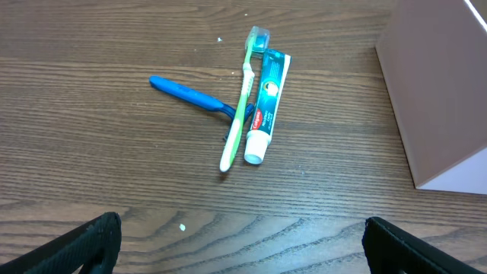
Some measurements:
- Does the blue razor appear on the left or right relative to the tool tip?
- left
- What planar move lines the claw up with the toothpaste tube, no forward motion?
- right 1.9 cm and up 0.1 cm
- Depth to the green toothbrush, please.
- 22.5 cm
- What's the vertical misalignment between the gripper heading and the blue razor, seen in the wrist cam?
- up 0.5 cm
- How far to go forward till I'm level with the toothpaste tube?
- 14.5 cm
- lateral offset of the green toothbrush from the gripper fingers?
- left 0.4 cm
